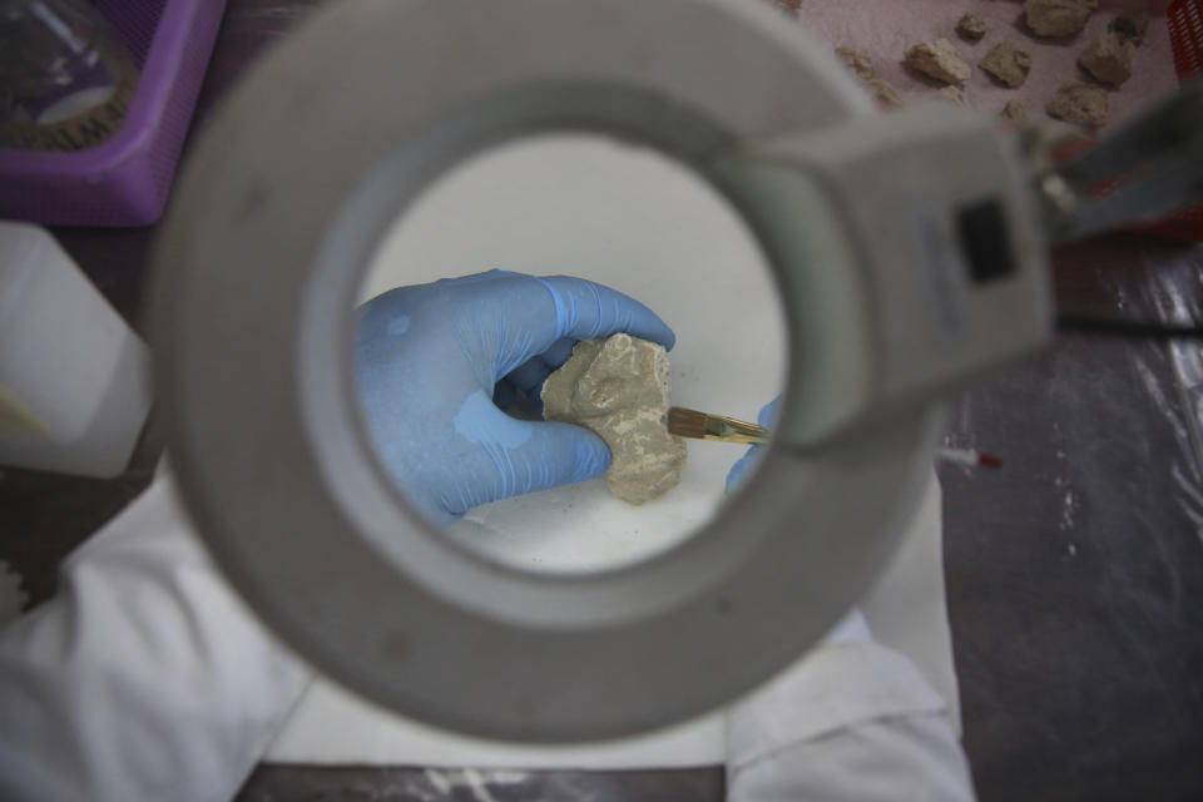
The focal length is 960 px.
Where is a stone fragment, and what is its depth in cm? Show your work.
Pixel: (622, 411)
Edges: (585, 341), (663, 493)
Apparent span = √((663 − 585)² + (493 − 341)²) = 171 px
Physical span ≈ 7.5 cm
Distance from the camera = focal length × physical span / apparent span = 960 × 7.5 / 171 = 42.1 cm
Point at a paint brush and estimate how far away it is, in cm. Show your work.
Pixel: (713, 427)
Edges: (668, 419), (768, 436)
Apparent span = √((768 − 668)² + (436 − 419)²) = 101 px
Physical span ≈ 4.4 cm
Distance from the camera = focal length × physical span / apparent span = 960 × 4.4 / 101 = 41.8 cm
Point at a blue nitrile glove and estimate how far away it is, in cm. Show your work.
Pixel: (464, 374)
Edges: (376, 446), (629, 298)
Apparent span = √((629 − 376)² + (446 − 298)²) = 293 px
Physical span ≈ 12.0 cm
Distance from the camera = focal length × physical span / apparent span = 960 × 12.0 / 293 = 39.3 cm
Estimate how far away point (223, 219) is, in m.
0.206
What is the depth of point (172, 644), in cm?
35.3
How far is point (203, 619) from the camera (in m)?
0.358
